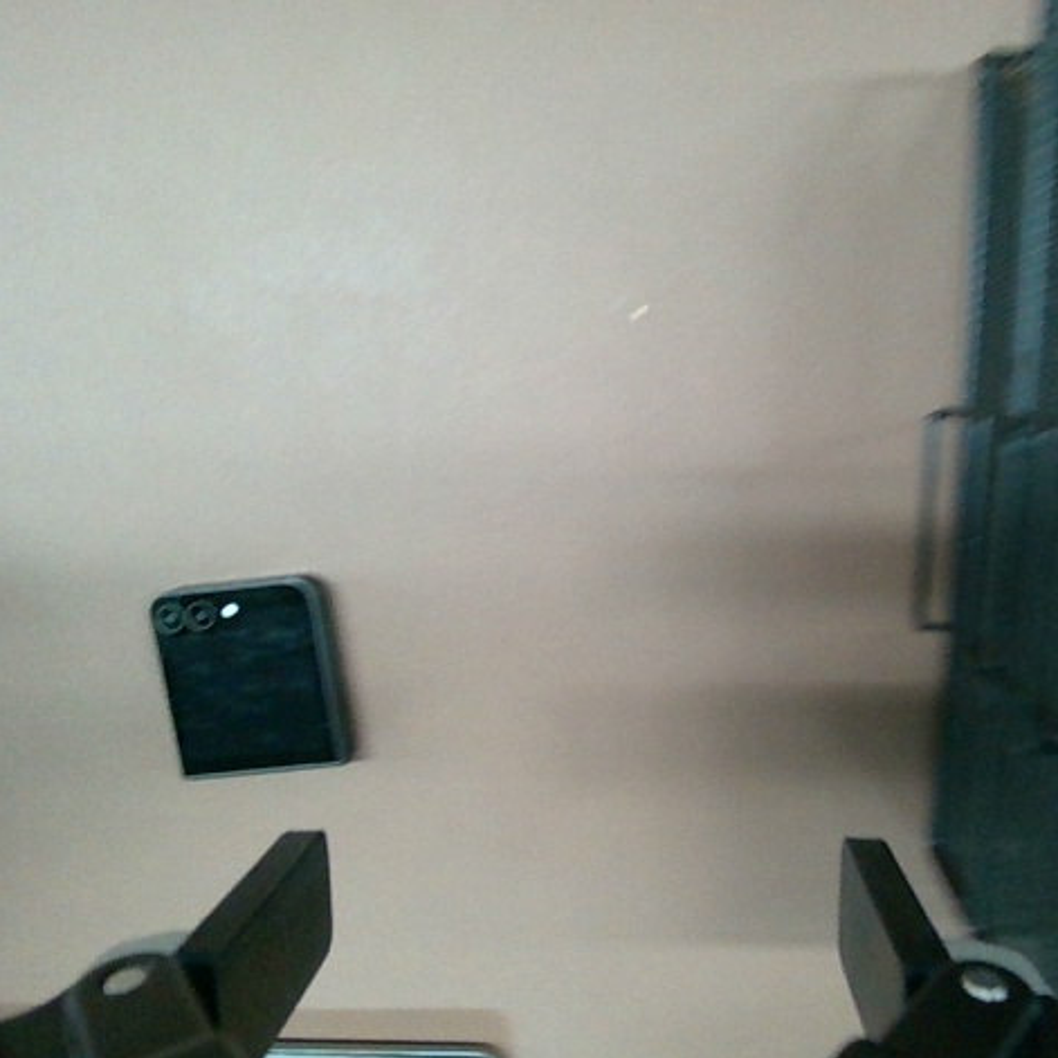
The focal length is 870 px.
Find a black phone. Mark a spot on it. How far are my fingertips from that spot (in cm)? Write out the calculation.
Where the fingertips would meet: at (592, 859), depth ~ 16.4 cm
Black phone: at (248, 645), depth ~ 37.1 cm
Ahead = object depth - fingertip depth = 37.1 - 16.4 = 20.7 cm
Right of the fingertips ~ -16.2 cm
Down from the fingertips ~ -1.6 cm
Distance = sqrt(ahead**2 + right**2 + down**2) = sqrt(20.7**2 + (-16.2)**2 + (-1.6)**2) = 26.3 cm
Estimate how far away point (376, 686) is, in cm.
38.1
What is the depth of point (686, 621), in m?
0.371
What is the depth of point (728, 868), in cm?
38.8
